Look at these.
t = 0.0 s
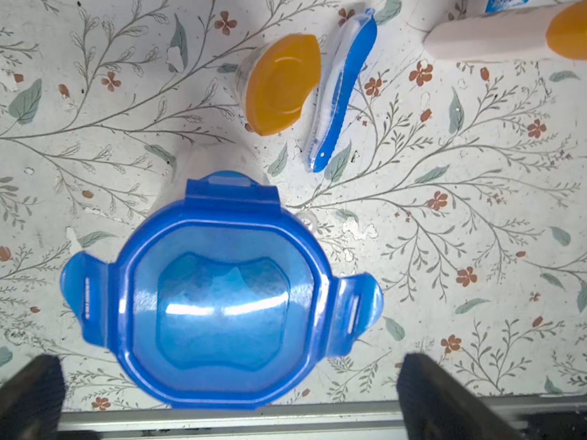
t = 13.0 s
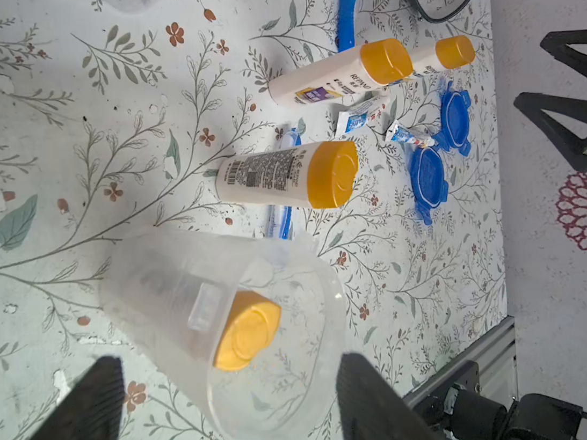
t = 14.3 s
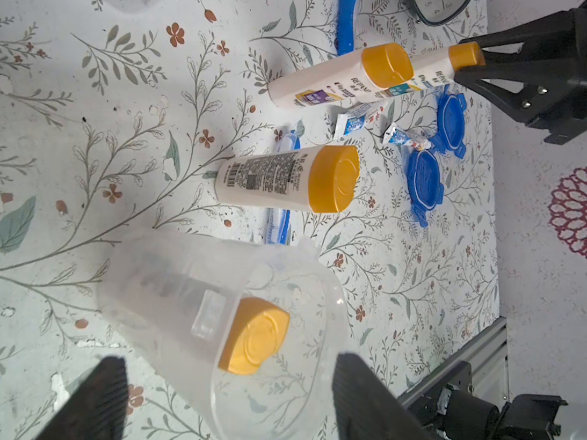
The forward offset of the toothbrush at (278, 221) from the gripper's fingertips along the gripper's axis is 20.9 centimeters.
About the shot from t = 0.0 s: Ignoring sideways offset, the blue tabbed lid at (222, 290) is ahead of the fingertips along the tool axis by 3.1 centimeters.
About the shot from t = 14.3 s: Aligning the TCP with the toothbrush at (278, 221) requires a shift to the right.
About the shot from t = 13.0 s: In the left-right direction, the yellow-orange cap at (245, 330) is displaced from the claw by 0.2 centimeters right.
